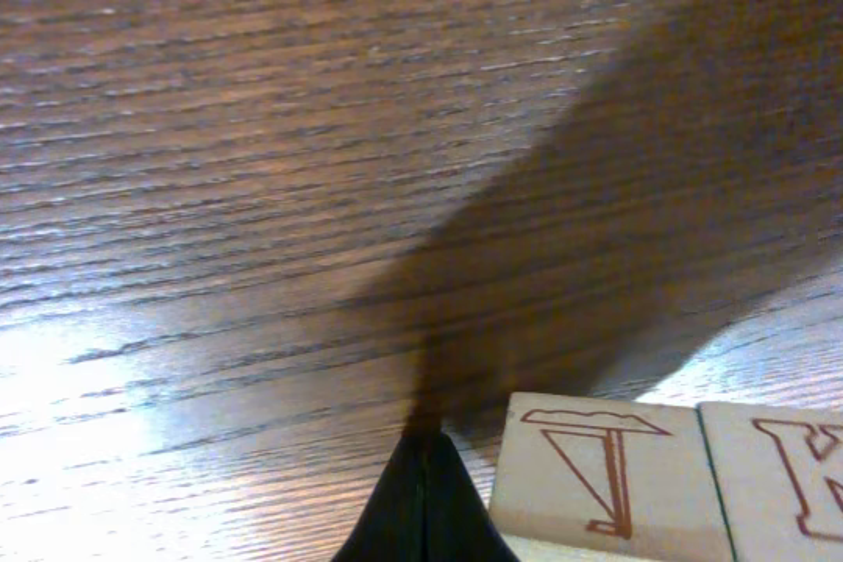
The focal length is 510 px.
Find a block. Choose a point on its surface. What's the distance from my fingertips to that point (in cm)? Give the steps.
Where the fingertips would meet: at (428, 461), depth ~ 9.5 cm
Block: at (603, 484), depth ~ 7.5 cm
Forward = object depth - fingertip depth = 7.5 - 9.5 = -2.0 cm
Right of the fingertips ~ 2.6 cm
Down from the fingertips ~ -0.4 cm
Total distance = sqrt(forward**2 + right**2 + down**2) = sqrt((-2.0)**2 + 2.6**2 + (-0.4)**2) = 3.3 cm
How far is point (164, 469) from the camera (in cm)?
8.8
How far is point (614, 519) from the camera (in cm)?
7.1
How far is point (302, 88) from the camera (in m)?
0.064
